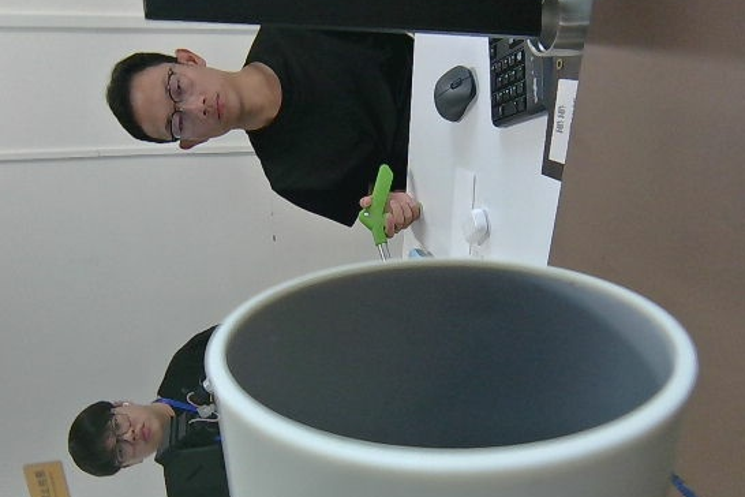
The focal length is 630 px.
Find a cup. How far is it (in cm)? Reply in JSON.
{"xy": [450, 429], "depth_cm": 15.4}
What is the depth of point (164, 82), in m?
1.244
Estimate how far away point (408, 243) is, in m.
1.333
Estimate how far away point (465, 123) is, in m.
1.006
